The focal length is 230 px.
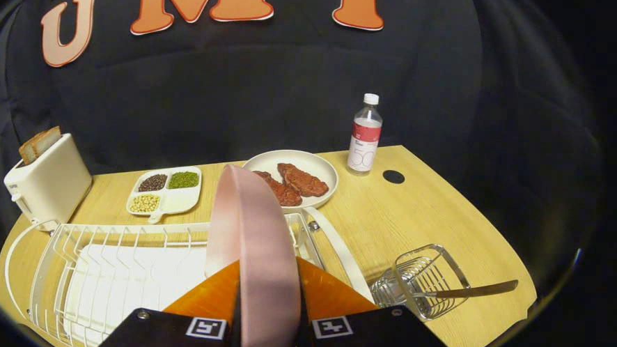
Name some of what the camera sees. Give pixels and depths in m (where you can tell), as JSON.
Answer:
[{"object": "white wire dish rack", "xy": [115, 270]}, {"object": "pink plate", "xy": [255, 256], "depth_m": 0.095}, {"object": "water bottle", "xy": [365, 134]}, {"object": "white toaster", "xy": [49, 187]}, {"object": "metal spoon", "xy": [474, 290]}, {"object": "small wire basket", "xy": [422, 281]}]

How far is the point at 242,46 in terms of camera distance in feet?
1.405

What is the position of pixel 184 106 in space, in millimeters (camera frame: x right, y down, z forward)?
(-298, -191, 476)

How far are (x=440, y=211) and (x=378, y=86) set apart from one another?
41.0cm

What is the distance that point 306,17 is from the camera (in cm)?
42.0

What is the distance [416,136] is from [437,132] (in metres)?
0.093

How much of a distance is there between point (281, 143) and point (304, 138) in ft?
0.217

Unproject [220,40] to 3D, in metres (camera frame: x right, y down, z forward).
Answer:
(-0.183, -0.346, 0.404)

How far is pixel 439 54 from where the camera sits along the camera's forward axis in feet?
1.784

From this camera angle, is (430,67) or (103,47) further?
(430,67)

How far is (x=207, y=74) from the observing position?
0.446 metres

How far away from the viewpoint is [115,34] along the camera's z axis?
0.287 meters

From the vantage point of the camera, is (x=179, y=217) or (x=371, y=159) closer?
(x=179, y=217)

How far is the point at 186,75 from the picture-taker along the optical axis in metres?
0.431

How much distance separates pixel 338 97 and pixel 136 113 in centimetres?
54.0

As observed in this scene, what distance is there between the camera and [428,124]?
2.270 feet

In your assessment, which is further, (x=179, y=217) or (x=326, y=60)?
(x=326, y=60)

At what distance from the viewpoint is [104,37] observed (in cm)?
27.6
